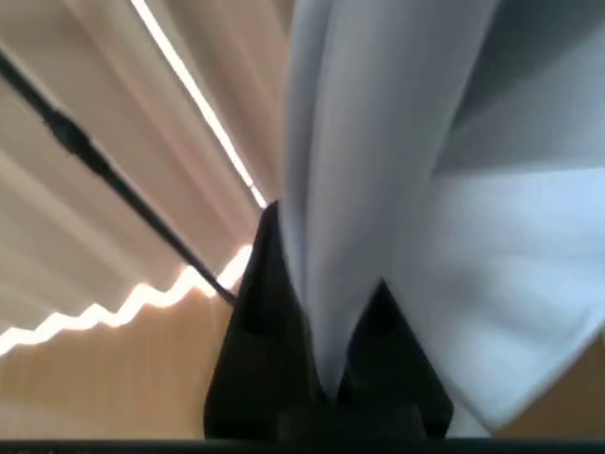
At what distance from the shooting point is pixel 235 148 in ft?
2.997

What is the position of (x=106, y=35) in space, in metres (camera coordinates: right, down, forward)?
(-0.339, -0.331, 0.689)

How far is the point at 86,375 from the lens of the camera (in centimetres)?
129.3

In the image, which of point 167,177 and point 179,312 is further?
point 179,312

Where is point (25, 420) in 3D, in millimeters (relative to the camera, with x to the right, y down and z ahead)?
(-902, 632, 1277)

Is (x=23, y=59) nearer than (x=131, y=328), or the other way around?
(x=23, y=59)

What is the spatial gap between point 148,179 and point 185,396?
63.2cm

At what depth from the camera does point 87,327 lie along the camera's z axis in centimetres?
138.5

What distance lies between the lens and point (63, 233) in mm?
1034

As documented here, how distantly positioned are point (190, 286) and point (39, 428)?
2.138 feet

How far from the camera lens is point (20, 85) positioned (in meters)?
0.410

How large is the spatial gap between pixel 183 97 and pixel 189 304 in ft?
2.414

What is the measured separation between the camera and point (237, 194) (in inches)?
40.93

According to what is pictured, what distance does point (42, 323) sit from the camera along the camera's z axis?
1316mm

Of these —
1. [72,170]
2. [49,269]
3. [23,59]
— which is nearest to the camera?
[23,59]

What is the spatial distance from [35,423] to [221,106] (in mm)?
1196

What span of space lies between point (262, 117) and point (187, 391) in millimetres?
795

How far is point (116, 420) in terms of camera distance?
3.890 feet

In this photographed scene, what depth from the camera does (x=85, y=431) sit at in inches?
46.83

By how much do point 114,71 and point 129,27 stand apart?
0.120 meters

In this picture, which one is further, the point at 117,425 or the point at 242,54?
the point at 117,425

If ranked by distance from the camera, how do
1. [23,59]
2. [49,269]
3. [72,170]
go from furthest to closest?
[49,269]
[72,170]
[23,59]

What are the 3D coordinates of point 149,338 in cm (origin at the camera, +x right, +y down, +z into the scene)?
(-49.2, 35.5, 129.3)
